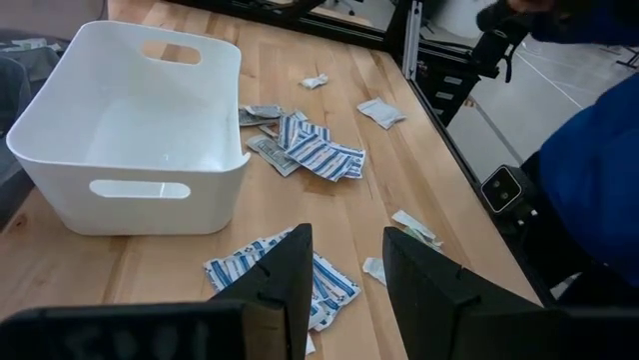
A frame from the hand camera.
If the photo were read like a map with north at the top, which of the small white packet at (310, 83) or the blue-striped packet at (312, 151) would be further north? Format: JSON Answer: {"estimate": "the small white packet"}
Suppose the photo is turned upside down. Does the small white packet at (310, 83) end up nearer the top than the blue-striped packet at (312, 151)? Format: JSON Answer: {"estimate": "no"}
